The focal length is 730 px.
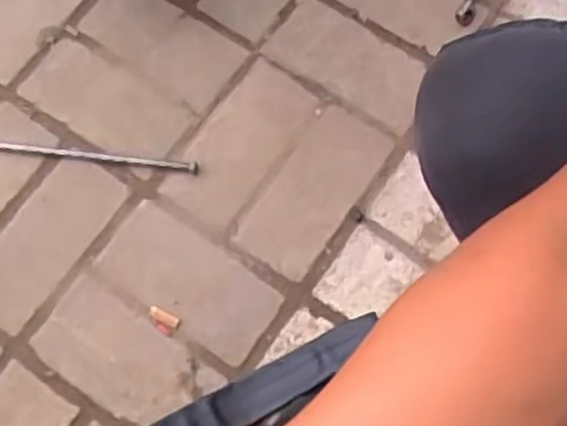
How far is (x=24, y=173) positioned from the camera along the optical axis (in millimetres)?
785

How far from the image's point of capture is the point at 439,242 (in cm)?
75.0

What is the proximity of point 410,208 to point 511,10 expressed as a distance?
0.861ft

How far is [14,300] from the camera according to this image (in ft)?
2.47

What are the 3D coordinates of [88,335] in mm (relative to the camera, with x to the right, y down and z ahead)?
(-190, 118, 745)

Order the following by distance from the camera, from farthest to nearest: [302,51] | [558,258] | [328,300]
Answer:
1. [302,51]
2. [328,300]
3. [558,258]

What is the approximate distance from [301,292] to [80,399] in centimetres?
23.3

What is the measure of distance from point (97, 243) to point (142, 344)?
0.11 m

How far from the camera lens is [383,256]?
2.461ft

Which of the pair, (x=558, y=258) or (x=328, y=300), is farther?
(x=328, y=300)

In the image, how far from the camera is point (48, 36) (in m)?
0.82

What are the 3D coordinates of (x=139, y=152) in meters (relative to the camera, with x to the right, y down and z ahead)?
(-0.153, -0.065, 0.785)

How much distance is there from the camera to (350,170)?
2.535 feet

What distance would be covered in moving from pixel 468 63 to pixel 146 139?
457 millimetres

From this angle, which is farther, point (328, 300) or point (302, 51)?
point (302, 51)

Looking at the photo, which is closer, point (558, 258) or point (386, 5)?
point (558, 258)

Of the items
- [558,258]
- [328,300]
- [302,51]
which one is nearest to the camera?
[558,258]

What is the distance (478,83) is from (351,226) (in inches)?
14.74

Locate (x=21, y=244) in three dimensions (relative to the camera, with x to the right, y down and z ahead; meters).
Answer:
(-0.266, 0.031, 0.768)

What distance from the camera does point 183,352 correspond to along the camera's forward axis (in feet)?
2.40

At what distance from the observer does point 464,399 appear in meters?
0.30

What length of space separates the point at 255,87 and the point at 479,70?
1.388 feet

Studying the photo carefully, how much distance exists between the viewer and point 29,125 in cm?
79.2
